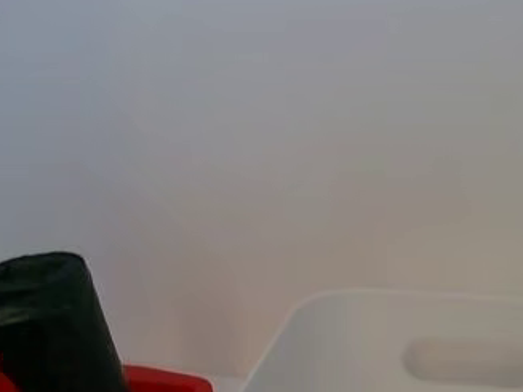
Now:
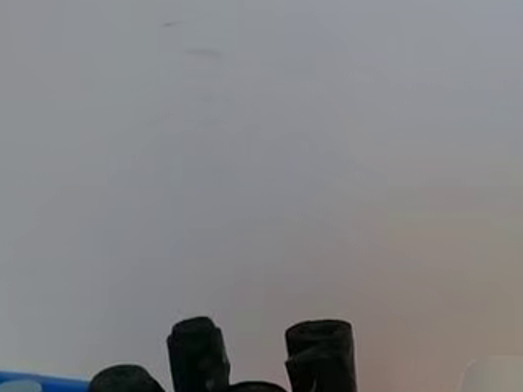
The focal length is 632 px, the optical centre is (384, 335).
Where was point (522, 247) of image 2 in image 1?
[381, 123]
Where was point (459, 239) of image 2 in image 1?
[292, 114]
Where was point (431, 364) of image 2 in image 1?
[278, 292]
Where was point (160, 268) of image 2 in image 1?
out of view
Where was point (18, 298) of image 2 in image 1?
out of view
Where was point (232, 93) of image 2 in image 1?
out of view
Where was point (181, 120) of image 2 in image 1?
out of view
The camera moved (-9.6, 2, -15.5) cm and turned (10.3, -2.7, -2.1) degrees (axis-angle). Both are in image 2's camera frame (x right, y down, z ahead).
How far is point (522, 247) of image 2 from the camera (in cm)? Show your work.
Same point in image 1: (381, 123)
Lens distortion: small
With the camera's turn undone = (381, 123) rotated by (-10.3, 2.7, 2.1) degrees = (416, 244)
Disparity in x = 416 - 522 = -106 px
Pixels from centre = 416 - 384 = 32 px
Depth = (focal length * move right - pixels from centre * move ahead) / disparity = (632 * (-9.6) - 32 * (-15.5)) / (-106) = (-6067.2 - (-496)) / (-106) = -5571.2 / (-106) = 52.6 cm
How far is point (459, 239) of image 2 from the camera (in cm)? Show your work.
Same point in image 1: (292, 114)
Lens distortion: small
With the camera's turn undone = (292, 114) rotated by (-10.3, 2.7, 2.1) degrees = (331, 234)
Disparity in x = 331 - 459 = -128 px
Pixels from centre = 331 - 384 = -53 px
Depth = (focal length * move right - pixels from centre * move ahead) / disparity = (632 * (-9.6) - (-53) * (-15.5)) / (-128) = (-6067.2 - 821.5) / (-128) = -6888.7 / (-128) = 53.8 cm
